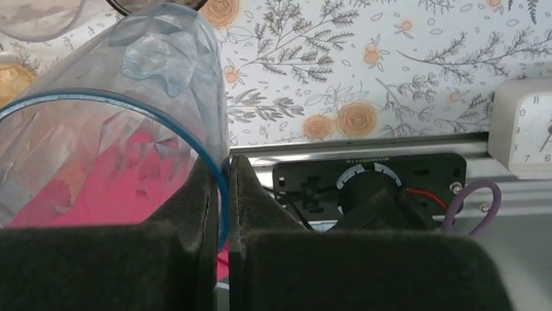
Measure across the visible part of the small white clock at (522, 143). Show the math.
True span ≈ 9.2 cm
Opposite edges: (522, 80), (522, 178)
Span in the image = 178 - 80 = 98 px
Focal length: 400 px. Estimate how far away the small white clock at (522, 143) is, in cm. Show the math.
Distance from the camera = focal length × true span / span in the image = 400 × 9.2 / 98 = 37.6 cm
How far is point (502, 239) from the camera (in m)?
0.45
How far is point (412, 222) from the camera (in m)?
0.31
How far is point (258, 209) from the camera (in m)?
0.09
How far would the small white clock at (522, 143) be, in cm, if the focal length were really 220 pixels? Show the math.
Distance from the camera = focal length × true span / span in the image = 220 × 9.2 / 98 = 20.7 cm
